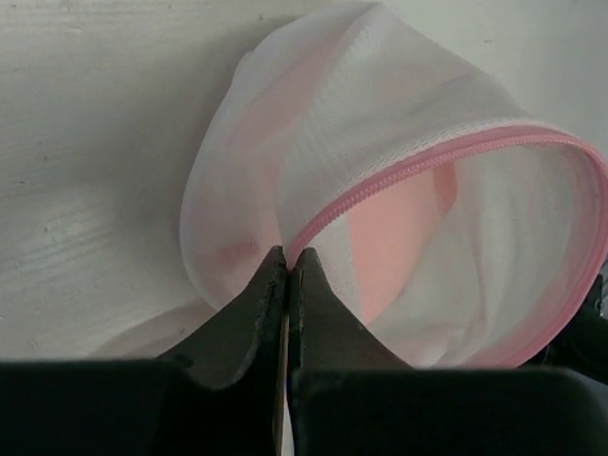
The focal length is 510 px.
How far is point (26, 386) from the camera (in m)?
0.032
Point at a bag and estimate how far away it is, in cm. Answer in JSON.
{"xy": [456, 216], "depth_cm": 21.7}
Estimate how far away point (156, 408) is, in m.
0.031
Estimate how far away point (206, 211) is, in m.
0.198
